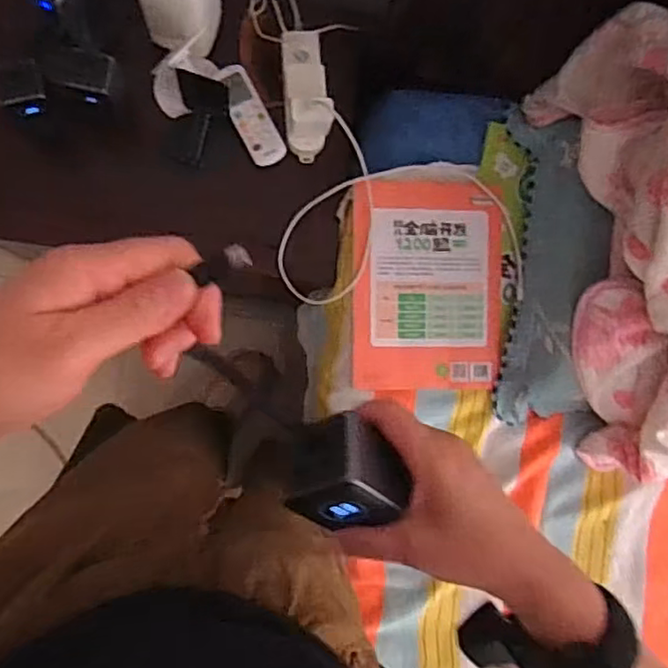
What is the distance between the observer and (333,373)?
88.4cm

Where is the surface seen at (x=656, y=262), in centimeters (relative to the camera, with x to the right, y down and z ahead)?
(34.0, -7.6, 67.2)

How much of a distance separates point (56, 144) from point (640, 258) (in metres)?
0.733

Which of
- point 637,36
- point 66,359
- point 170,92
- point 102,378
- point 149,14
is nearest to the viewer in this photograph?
point 66,359

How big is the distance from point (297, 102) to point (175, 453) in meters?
0.480

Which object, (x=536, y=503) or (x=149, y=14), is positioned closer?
(x=149, y=14)

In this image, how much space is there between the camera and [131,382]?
146.1cm

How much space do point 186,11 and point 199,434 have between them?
543 mm

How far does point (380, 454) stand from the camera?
37.7 cm

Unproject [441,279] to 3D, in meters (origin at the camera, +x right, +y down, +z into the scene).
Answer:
(0.149, -0.075, 0.877)

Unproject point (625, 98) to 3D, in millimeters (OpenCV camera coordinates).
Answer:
(340, -275, 742)

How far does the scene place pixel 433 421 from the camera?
0.881 metres

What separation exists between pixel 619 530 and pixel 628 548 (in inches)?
1.21

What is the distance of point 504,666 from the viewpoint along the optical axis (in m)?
0.390

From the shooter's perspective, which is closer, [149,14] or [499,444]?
[149,14]

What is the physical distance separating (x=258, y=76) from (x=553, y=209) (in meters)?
0.445

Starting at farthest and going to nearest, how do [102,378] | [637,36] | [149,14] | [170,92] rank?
[102,378] → [170,92] → [149,14] → [637,36]

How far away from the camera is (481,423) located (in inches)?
35.33

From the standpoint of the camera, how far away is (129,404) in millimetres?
1458

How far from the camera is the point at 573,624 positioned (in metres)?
0.351

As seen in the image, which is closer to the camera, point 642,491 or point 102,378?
point 642,491

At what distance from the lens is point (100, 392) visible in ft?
4.702

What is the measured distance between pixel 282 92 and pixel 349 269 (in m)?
0.266
